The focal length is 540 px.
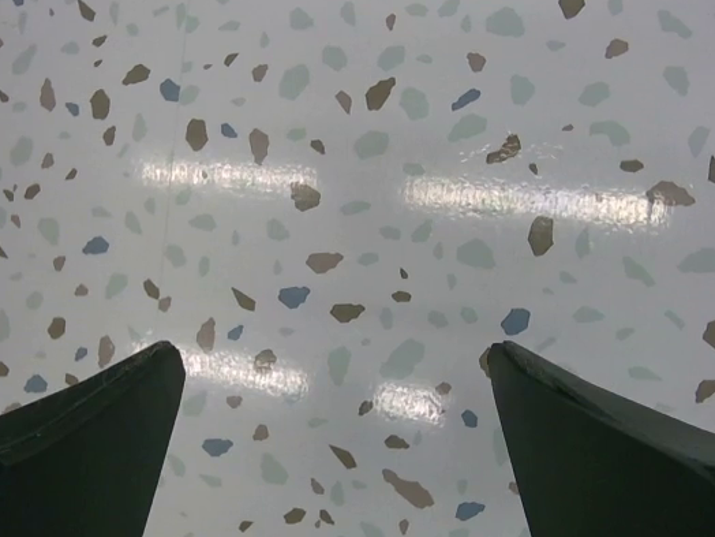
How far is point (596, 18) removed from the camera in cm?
27.2

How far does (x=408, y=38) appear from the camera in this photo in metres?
0.29

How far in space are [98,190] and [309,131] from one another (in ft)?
0.46

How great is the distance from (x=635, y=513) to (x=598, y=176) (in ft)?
0.73

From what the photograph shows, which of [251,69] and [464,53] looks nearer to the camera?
[464,53]

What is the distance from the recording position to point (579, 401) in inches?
3.92

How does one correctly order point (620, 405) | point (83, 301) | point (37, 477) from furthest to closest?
point (83, 301)
point (620, 405)
point (37, 477)

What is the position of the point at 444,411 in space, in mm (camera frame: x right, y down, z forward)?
(46, 77, 286)

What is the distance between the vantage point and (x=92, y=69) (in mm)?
334

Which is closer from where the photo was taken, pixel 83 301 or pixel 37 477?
pixel 37 477

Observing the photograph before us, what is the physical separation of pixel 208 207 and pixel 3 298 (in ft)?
0.54

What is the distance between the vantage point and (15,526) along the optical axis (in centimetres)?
7.2

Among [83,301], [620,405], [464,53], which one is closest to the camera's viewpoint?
[620,405]

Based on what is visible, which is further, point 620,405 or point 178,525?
point 178,525

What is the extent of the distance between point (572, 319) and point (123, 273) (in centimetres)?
26.1

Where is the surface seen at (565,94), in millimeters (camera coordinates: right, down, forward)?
(104, -87, 275)

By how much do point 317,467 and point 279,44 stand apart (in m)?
0.24

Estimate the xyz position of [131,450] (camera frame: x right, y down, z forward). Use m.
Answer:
(-0.048, 0.039, 0.112)

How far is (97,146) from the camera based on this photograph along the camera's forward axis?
0.33 m

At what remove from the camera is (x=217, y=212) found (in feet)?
1.03

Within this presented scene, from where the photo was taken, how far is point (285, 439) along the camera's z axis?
1.002 ft

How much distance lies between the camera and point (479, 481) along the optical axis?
0.28 m

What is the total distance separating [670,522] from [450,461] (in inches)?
8.95
